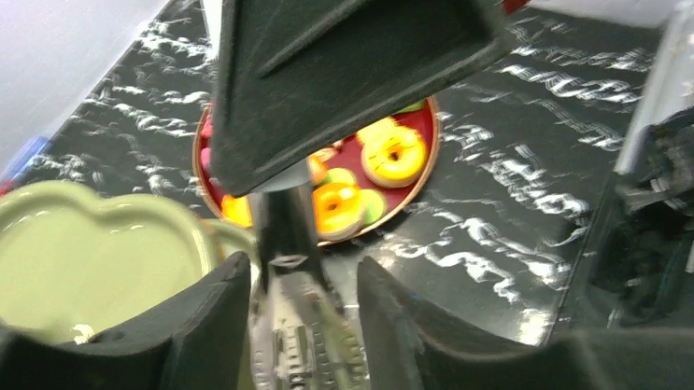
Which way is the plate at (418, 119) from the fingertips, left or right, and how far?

13.8 cm to the right, roughly.

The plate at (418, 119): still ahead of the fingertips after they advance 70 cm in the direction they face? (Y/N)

N

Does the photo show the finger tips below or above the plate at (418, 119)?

The finger tips appear below the plate at (418, 119) in the photo.

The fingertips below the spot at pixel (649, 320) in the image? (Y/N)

N.

